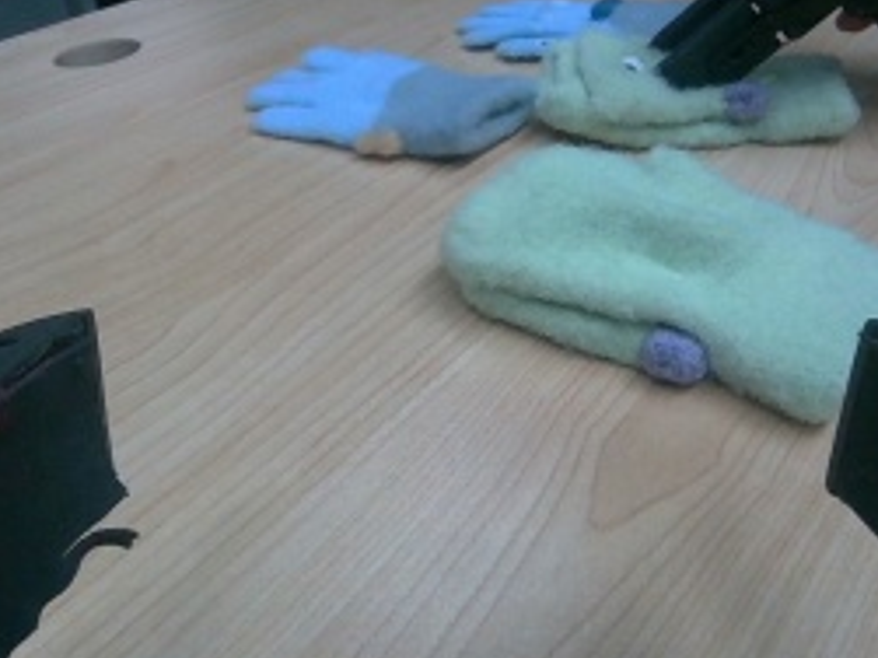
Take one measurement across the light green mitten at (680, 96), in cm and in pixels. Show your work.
Physical size ≈ 11.4 cm
Edges: (543, 80), (859, 118)
Size in the image = √((859 - 543)² + (118 - 80)²) = 318 px
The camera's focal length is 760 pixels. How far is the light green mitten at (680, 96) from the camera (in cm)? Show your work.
Distance from the camera = focal length · physical size / size in the image = 760 · 11.4 / 318 = 27.2 cm
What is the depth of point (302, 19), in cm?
45.5
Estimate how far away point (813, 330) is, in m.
0.170
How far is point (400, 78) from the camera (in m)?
0.326
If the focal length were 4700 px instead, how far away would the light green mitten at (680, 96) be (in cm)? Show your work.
Distance from the camera = focal length · physical size / size in the image = 4700 · 11.4 / 318 = 168.5 cm
